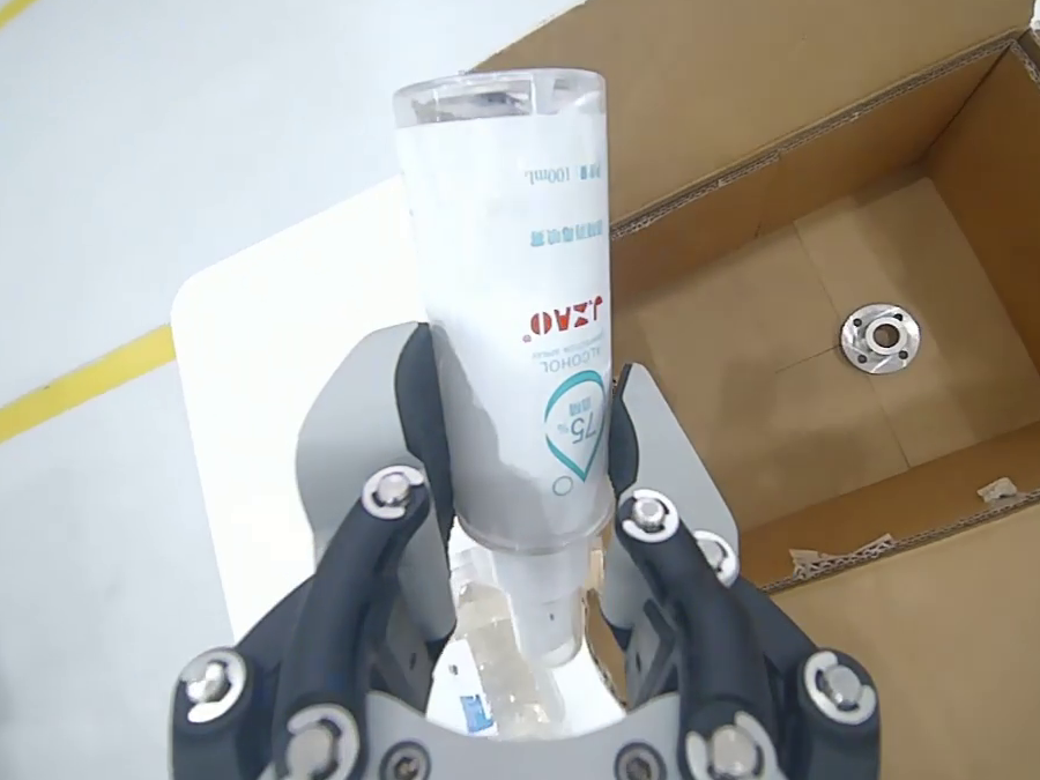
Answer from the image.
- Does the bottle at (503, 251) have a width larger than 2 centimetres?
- Yes.
